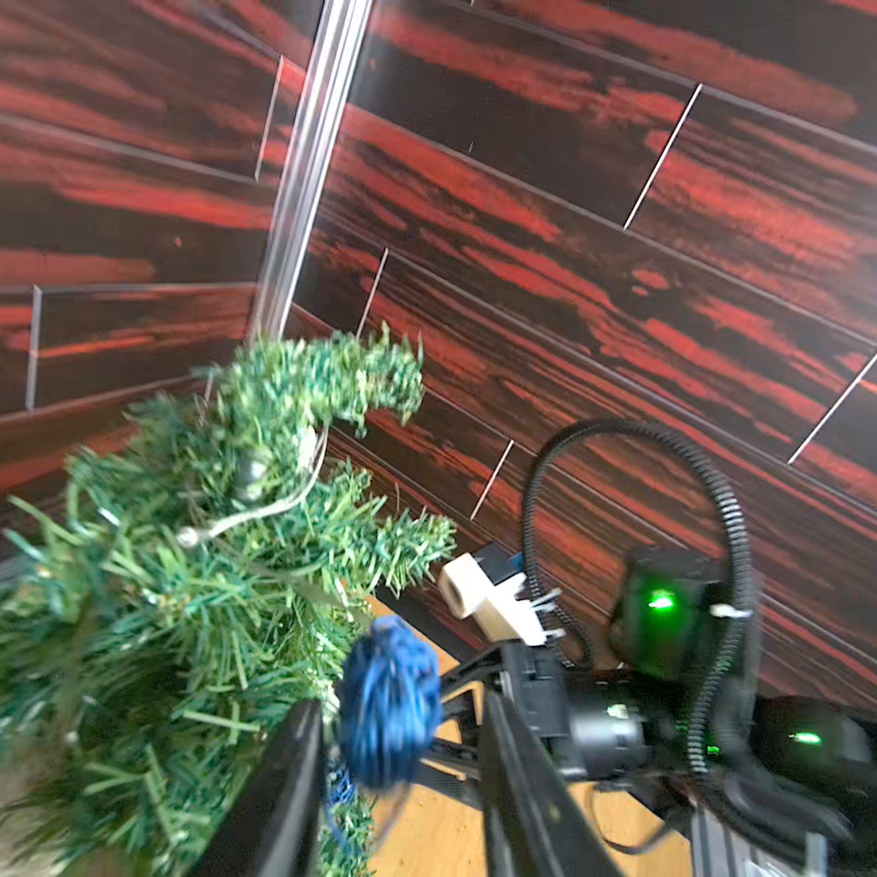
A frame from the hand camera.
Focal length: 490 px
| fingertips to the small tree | 9 centimetres |
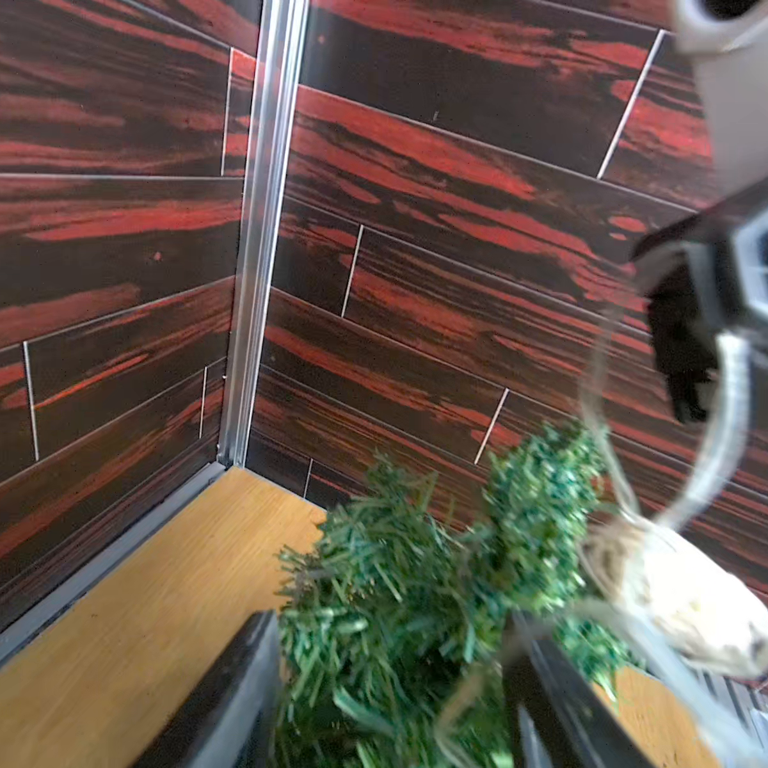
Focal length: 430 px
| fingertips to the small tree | 8 centimetres |
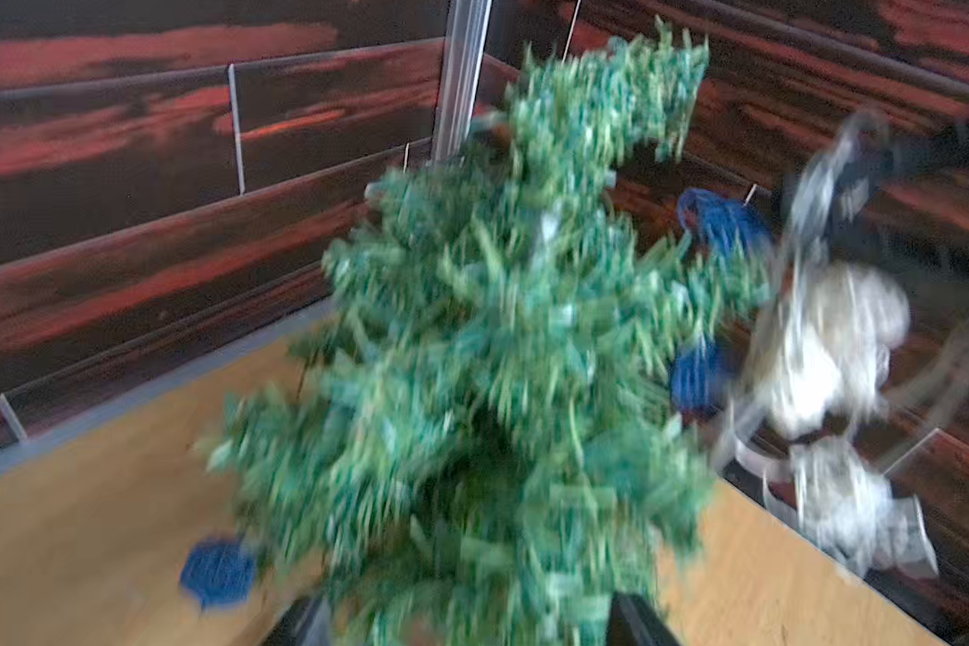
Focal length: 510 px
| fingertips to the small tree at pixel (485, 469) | 9 centimetres |
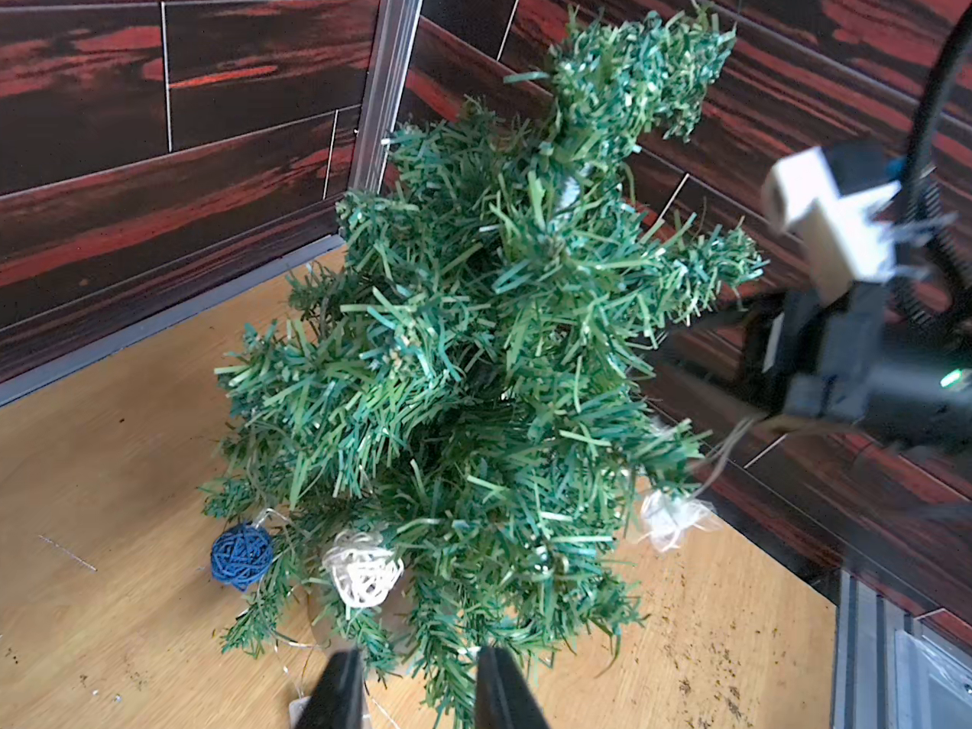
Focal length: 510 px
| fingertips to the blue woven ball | 18 centimetres |
